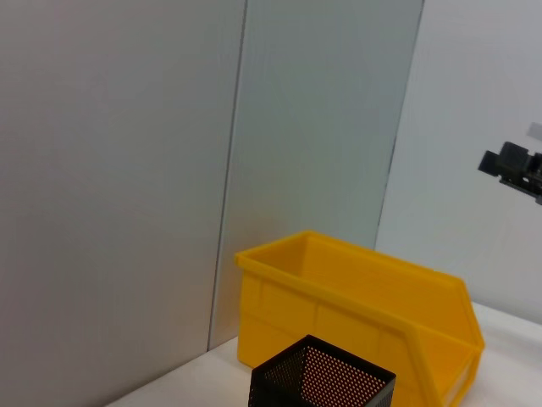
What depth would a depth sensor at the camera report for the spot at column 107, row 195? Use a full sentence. The distance between the lens and the spot at column 107, row 195 is 40.1 centimeters.
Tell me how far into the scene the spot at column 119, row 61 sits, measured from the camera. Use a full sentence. The range from the camera to the spot at column 119, row 61 is 38.0 centimeters.
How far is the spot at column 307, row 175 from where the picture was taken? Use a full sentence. The image puts the spot at column 307, row 175 at a depth of 65.4 centimeters.
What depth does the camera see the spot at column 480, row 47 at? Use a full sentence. The spot at column 480, row 47 lies at roughly 77.5 centimeters from the camera.
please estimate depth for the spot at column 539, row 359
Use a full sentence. Looking through the camera, the spot at column 539, row 359 is about 64.0 centimeters away.
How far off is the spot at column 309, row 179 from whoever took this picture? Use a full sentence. From the lens, the spot at column 309, row 179 is about 66.0 centimeters away.
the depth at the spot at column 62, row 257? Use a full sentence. The image puts the spot at column 62, row 257 at a depth of 38.2 centimeters.
